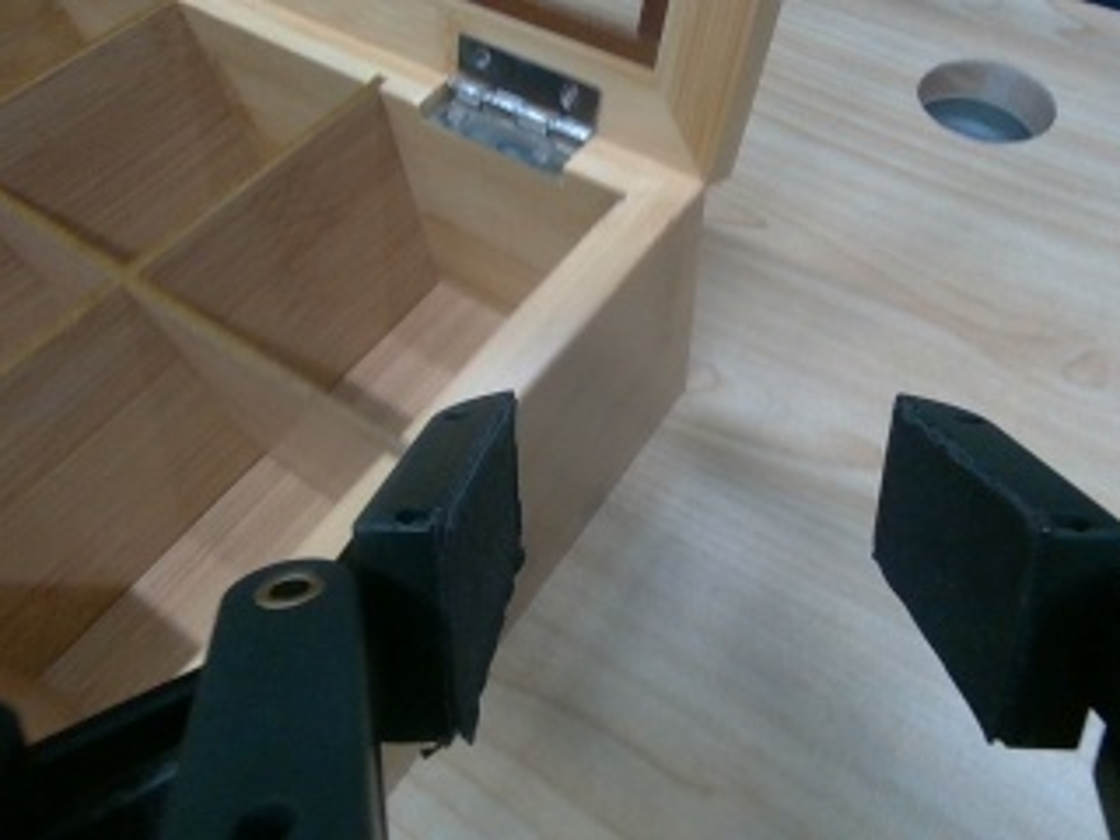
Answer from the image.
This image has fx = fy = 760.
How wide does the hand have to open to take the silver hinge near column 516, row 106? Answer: 1.9 cm
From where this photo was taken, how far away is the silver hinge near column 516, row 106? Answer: 16.5 cm
